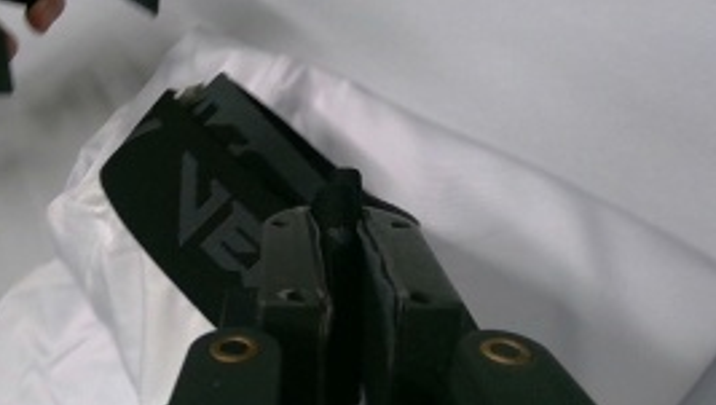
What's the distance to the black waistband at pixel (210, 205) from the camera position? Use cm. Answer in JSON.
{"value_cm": 13.7}

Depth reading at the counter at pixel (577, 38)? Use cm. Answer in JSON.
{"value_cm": 19.6}

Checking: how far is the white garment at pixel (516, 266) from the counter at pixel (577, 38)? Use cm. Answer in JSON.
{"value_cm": 8.2}

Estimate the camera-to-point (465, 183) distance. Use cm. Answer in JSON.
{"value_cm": 17.7}

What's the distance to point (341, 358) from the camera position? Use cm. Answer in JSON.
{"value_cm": 9.5}

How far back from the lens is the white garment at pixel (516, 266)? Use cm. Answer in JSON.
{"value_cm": 16.0}

